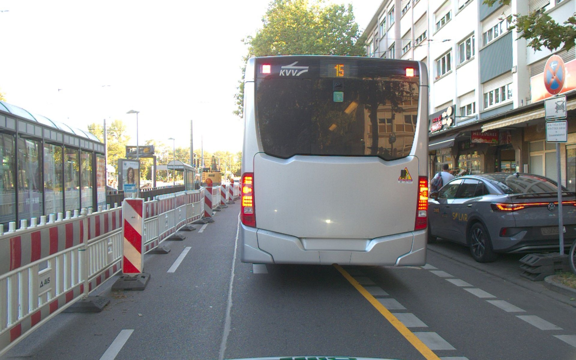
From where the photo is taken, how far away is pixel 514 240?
8.33 metres

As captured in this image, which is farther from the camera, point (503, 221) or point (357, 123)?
point (503, 221)

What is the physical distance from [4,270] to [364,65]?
4573 mm

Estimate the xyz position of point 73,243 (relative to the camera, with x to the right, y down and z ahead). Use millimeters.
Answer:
(-2377, 686, 5245)

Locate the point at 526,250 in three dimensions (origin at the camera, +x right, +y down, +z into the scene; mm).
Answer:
(4053, 1207, 8419)

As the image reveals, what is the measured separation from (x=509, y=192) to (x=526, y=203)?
1.13ft

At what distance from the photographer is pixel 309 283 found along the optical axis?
625cm

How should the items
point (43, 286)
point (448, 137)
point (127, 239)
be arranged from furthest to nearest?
point (448, 137)
point (127, 239)
point (43, 286)

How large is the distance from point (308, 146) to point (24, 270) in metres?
3.45

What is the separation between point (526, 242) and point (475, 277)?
128cm

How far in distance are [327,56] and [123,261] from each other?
3.89 meters

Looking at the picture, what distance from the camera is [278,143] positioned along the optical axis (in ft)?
20.5

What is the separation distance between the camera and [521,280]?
24.6 ft

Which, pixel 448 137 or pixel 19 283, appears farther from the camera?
pixel 448 137

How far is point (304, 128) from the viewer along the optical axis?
6.25 meters

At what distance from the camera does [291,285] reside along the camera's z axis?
623cm

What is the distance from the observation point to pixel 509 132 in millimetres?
20725

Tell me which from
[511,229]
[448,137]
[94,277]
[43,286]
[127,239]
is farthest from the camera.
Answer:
[448,137]

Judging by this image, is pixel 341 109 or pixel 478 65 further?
pixel 478 65

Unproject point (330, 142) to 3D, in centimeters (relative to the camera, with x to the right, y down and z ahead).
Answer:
(49, -43, 626)

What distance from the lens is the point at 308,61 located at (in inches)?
246

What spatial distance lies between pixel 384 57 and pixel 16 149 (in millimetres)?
7561

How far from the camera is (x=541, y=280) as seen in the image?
7435mm
